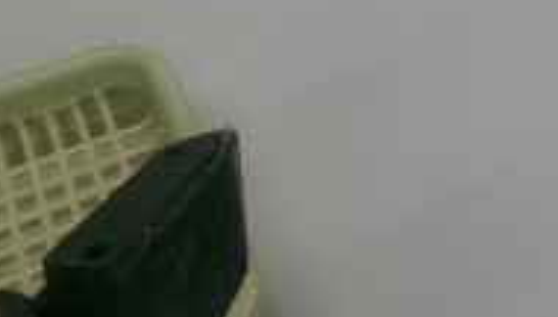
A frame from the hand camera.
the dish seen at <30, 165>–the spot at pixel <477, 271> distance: 5.9 inches
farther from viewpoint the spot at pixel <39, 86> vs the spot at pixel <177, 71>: the spot at pixel <177, 71>
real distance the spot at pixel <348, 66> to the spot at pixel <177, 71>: 2.7 inches
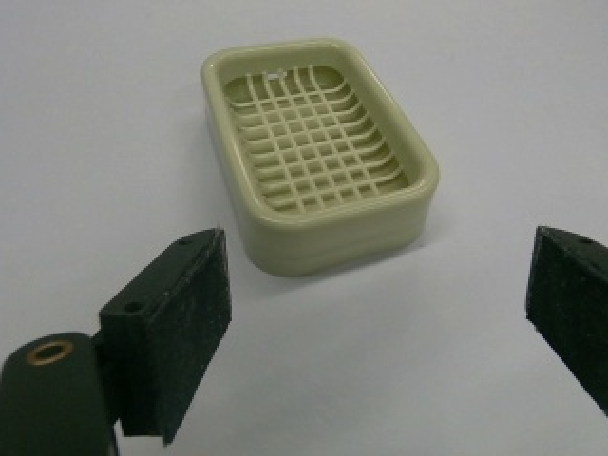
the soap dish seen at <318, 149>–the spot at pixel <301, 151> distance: 0.3 inches
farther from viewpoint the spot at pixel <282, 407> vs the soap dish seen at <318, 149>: the soap dish seen at <318, 149>
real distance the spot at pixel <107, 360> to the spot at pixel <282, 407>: 3.6 inches
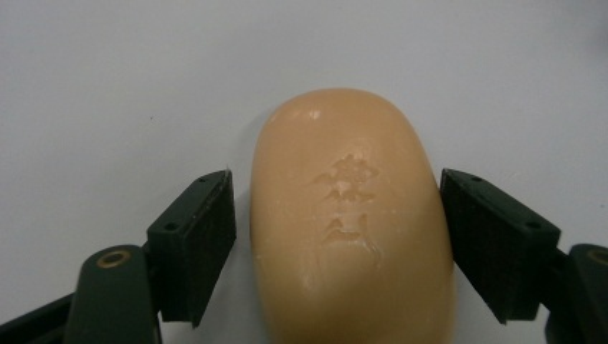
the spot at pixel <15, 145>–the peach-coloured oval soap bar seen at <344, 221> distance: 5.3 inches
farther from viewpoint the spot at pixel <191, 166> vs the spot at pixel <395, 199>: the spot at pixel <191, 166>
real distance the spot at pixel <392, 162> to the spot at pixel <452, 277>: 1.3 inches
